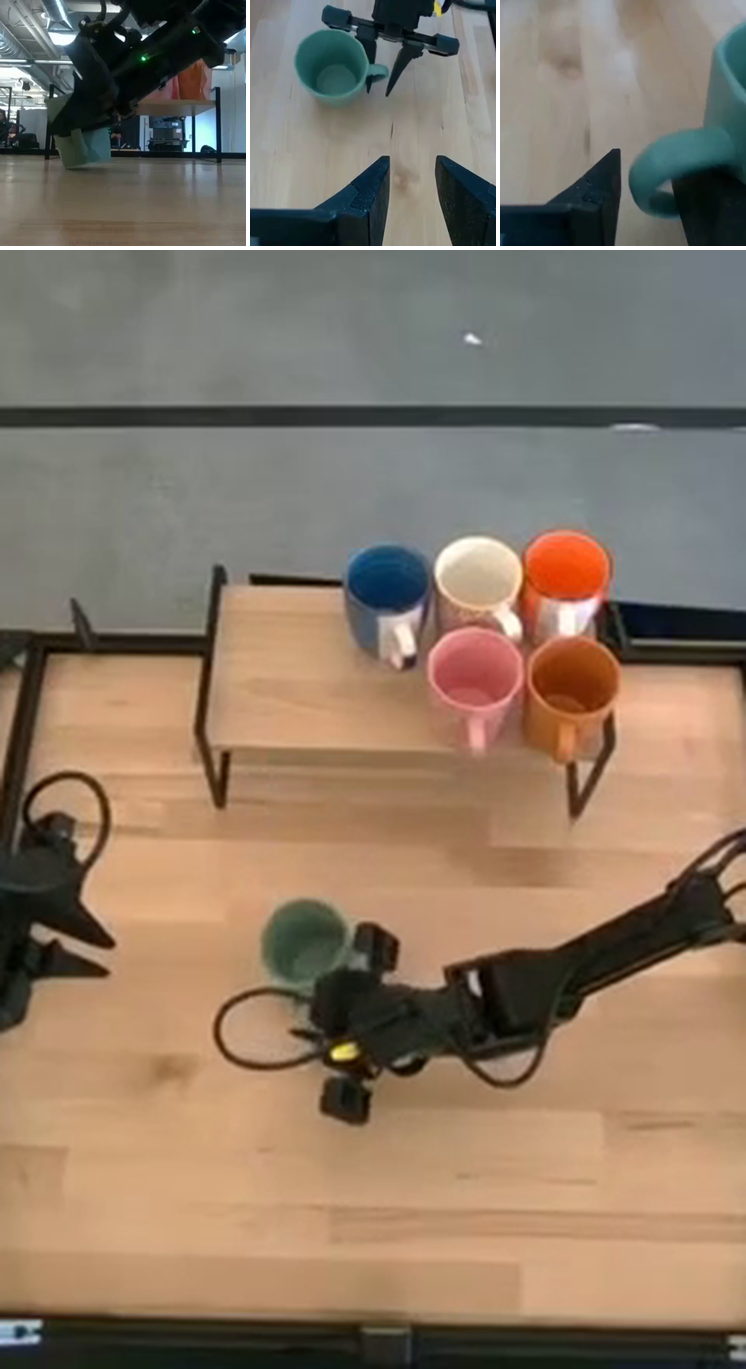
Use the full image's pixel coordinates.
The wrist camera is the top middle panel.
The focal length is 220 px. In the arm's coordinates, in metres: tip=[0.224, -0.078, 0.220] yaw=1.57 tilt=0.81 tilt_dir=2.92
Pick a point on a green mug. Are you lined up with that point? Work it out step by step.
Green mug: pixel (332, 67)
Where the gripper would land if it went straight down: (363, 205)
Offset right in the image ≈ -0.065 m
Offset up in the image ≈ 0.211 m
Image right, in the arm's axes = (cos(yaw), sin(yaw)) = (cos(1.57), sin(1.57)) = (0.001, 1.000)
Image up, in the arm's axes = (-sin(yaw), cos(yaw)) = (-1.000, 0.001)
Move = offset right × image right + offset up × image up = -0.065 × (0.001, 1.000) + 0.211 × (-1.000, 0.001) = (-0.211, -0.065) m
New position = tip + move = (0.224, -0.078) + (-0.211, -0.065) = (0.013, -0.143) m
Distance to move = √((-0.211)² + (-0.065)²) = 0.221 m
Lined up (within 0.02 m)? 0.221 ≥ 0.02, so no
